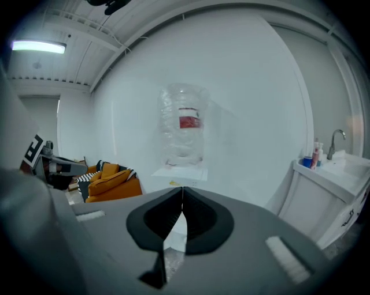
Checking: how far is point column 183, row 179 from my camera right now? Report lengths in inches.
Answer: 15.8 in
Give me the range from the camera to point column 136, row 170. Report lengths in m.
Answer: 1.068 m
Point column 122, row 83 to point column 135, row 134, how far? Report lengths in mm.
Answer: 961 mm
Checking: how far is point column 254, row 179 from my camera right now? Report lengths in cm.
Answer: 54.0 cm
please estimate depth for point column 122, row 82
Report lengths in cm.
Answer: 108.1 cm
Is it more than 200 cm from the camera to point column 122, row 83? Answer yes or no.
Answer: no
